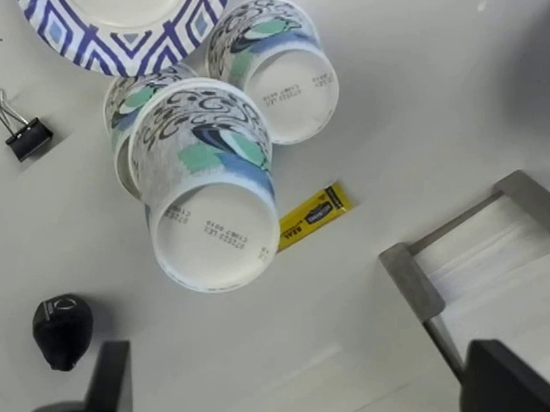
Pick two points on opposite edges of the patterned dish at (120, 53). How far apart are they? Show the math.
True size ≈ 12.4 cm
Edges: (33, 27), (212, 27)
Size in pixels = 212 - 33 = 179 px
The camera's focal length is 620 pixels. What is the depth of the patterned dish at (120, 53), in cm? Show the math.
Distance = focal length * true size / size in pixels = 620 * 12.4 / 179 = 42.9 cm
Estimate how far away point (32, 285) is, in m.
0.582
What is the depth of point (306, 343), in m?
0.635
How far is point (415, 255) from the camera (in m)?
0.567
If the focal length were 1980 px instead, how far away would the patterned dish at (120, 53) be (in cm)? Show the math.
Distance = focal length * true size / size in pixels = 1980 * 12.4 / 179 = 137.2 cm
